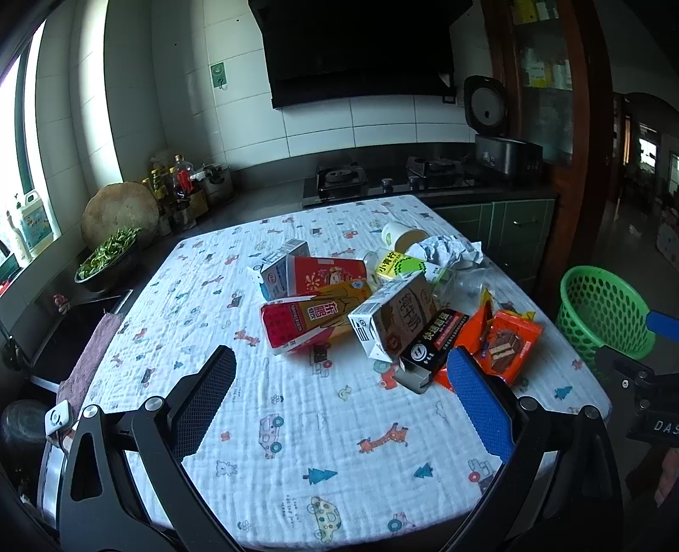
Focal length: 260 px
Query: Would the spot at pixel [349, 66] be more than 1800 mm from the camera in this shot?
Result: No
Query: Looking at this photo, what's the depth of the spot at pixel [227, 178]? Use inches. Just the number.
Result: 41.8
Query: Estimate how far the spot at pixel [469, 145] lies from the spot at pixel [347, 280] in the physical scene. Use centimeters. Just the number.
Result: 130.8
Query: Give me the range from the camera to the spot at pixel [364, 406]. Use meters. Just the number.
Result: 0.256
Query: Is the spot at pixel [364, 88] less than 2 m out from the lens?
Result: Yes
